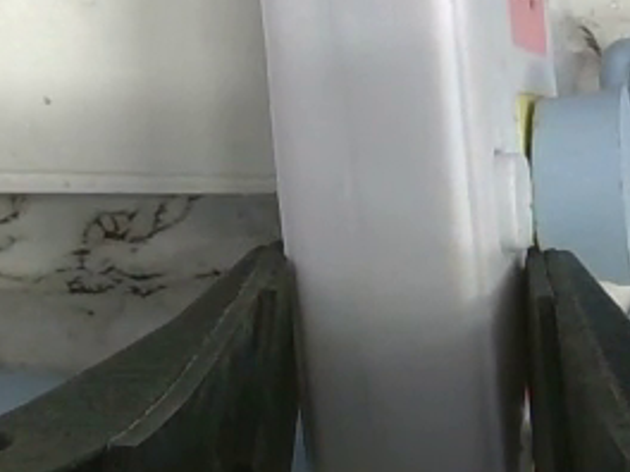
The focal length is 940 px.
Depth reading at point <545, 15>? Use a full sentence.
The camera sees point <545, 15> at a depth of 16.8 cm.

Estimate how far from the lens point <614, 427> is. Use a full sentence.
From the look of it, point <614, 427> is 7.5 cm from the camera.

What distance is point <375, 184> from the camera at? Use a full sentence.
The range from the camera to point <375, 184> is 12.8 cm.

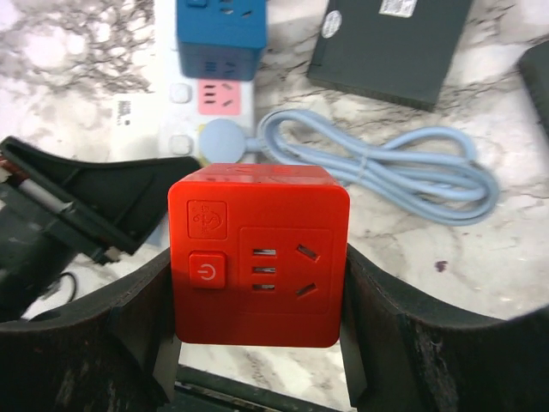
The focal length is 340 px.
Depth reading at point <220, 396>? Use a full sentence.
The camera sees point <220, 396> at a depth of 34.6 cm.

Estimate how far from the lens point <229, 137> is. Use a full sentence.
From the look of it, point <229, 137> is 26.1 cm from the camera.

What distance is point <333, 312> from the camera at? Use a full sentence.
The range from the camera to point <333, 312> is 11.3 cm.

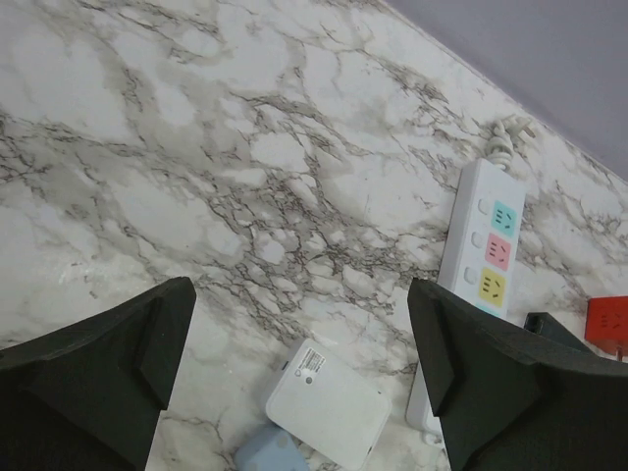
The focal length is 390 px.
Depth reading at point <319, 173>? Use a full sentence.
The camera sees point <319, 173> at a depth of 38.3 cm.

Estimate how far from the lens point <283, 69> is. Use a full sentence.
From the look of it, point <283, 69> is 39.2 cm from the camera.

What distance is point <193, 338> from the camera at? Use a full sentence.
The range from the camera to point <193, 338> is 30.5 cm.

